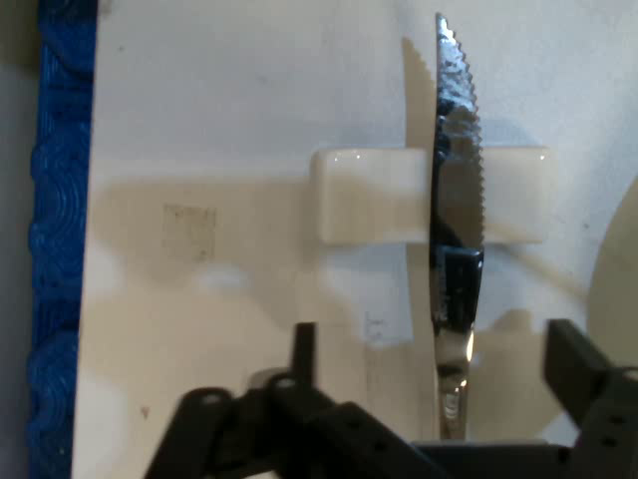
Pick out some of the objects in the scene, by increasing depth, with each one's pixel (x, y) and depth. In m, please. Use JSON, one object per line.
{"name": "silver serrated knife", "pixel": [457, 215], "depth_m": 0.197}
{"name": "blue plastic part", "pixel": [60, 160], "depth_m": 0.445}

